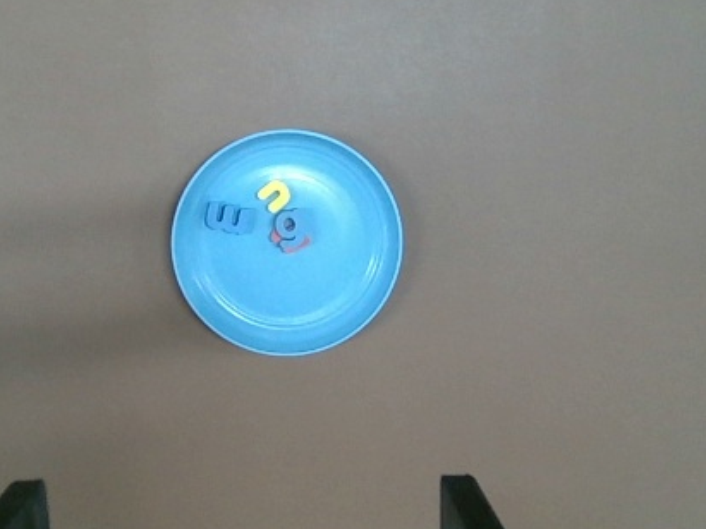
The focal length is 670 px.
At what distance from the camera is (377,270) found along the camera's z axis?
595mm

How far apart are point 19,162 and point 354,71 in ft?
0.980

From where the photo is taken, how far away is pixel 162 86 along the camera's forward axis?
0.548 metres

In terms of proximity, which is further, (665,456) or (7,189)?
(665,456)

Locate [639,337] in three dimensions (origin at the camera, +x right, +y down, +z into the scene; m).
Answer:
(0.267, 0.068, 0.652)

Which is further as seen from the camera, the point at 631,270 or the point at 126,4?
the point at 631,270

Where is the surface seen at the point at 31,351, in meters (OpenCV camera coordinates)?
(-0.292, 0.079, 0.581)

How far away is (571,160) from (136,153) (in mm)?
382

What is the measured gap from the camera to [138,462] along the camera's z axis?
617 mm

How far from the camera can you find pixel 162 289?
0.584 metres

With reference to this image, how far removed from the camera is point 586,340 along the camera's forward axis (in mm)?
647

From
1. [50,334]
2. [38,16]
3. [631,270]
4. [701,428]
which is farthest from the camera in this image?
[701,428]

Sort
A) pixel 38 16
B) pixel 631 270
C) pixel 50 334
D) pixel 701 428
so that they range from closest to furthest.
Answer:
pixel 38 16 → pixel 50 334 → pixel 631 270 → pixel 701 428

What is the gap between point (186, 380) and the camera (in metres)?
0.605

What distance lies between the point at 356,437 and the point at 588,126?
1.158ft

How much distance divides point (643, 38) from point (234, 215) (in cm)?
38.6

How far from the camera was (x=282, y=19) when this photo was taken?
549 millimetres

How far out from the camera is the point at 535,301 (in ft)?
2.072

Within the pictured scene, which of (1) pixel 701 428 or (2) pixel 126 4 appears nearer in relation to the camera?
(2) pixel 126 4

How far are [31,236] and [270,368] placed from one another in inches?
9.60

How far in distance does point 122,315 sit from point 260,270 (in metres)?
0.131

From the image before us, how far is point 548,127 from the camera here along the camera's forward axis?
59.8cm

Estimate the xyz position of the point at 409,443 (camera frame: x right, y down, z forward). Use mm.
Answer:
(52, 171, 647)
